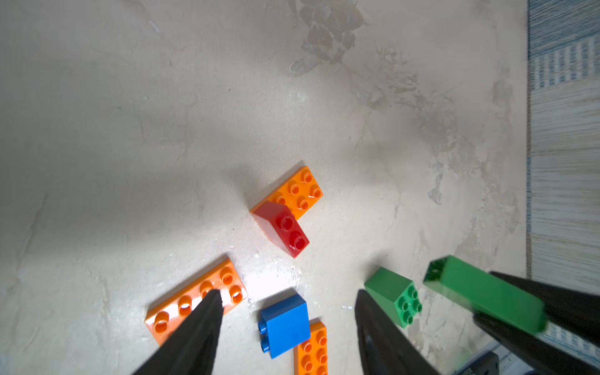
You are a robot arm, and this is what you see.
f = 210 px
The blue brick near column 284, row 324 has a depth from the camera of 17 cm.
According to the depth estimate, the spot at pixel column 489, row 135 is 35 cm from the camera.
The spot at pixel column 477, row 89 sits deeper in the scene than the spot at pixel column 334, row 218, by 13 cm.
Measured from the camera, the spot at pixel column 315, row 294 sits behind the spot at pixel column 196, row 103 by 4 cm.
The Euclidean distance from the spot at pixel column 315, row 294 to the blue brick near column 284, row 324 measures 4 cm.
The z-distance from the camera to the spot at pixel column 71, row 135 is 13 cm.
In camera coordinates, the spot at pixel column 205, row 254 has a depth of 16 cm.
